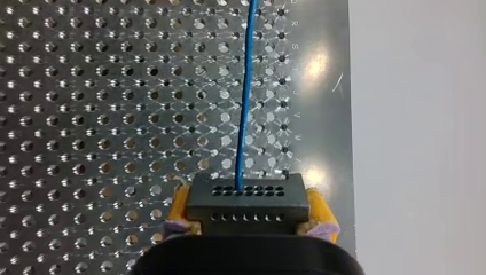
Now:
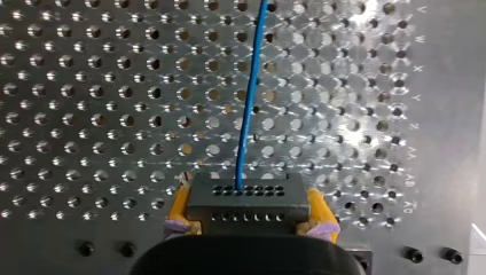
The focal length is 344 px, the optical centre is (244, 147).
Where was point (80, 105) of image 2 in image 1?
[13, 209]
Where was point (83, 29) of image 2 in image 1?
[16, 144]
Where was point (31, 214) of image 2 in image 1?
out of view
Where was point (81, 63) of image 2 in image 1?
[14, 173]
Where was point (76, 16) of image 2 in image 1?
[10, 134]
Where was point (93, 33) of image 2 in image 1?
[25, 147]
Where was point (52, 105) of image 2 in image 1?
out of view
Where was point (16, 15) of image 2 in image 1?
out of view
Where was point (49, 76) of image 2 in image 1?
out of view
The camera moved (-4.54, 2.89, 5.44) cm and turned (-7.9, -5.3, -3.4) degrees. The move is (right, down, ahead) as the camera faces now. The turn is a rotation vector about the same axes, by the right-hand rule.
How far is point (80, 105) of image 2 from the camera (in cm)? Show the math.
In image 1: (13, 209)
Lens distortion: small
Without the rotation = (13, 209) rotated by (7.9, 5.3, 3.4) degrees = (57, 147)
Disparity in y = 147 - 105 = 42 px
Pixels from centre = 147 - 147 = 0 px
Depth = (focal length * move down - pixels from centre * move ahead) / disparity = (344 * 2.89 - 0 * 5.44) / 42 = (994.16 - 0) / 42 = 994.16 / 42 = 23.7 cm
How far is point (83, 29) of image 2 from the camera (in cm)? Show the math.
In image 1: (16, 144)
Lens distortion: small
Without the rotation = (16, 144) rotated by (7.9, 5.3, 3.4) degrees = (59, 86)
Disparity in y = 86 - 29 = 57 px
Pixels from centre = 86 - 147 = -61 px
Depth = (focal length * move down - pixels from centre * move ahead) / disparity = (344 * 2.89 - (-61) * 5.44) / 57 = (994.16 - (-331.84)) / 57 = 1326 / 57 = 23.3 cm
